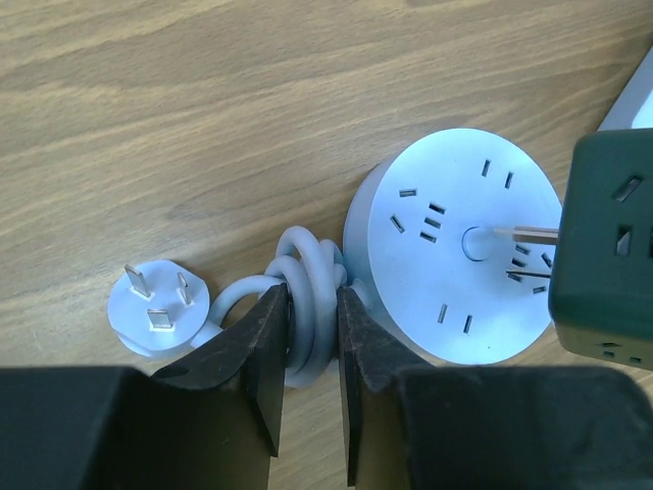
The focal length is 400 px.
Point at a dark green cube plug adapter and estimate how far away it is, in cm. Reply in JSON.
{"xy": [602, 278], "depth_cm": 9.4}
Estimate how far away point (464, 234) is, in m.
0.161
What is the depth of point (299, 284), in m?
0.136
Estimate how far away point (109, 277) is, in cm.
16.6
